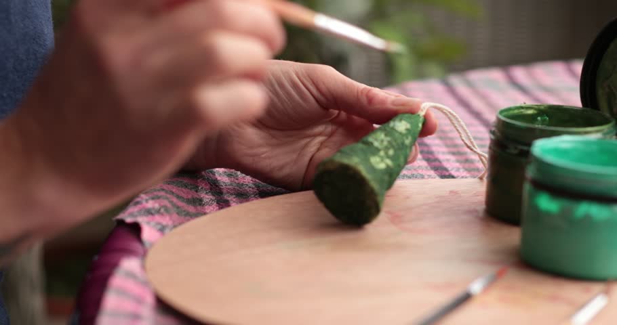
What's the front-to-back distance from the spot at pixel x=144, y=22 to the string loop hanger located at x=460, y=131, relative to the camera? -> 169 mm
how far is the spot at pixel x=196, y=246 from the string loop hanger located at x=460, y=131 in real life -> 178 mm
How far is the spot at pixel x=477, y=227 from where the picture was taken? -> 494 mm
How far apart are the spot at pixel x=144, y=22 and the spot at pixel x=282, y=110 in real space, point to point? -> 179 mm
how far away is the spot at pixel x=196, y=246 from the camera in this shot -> 467 mm
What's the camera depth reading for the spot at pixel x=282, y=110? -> 575 mm
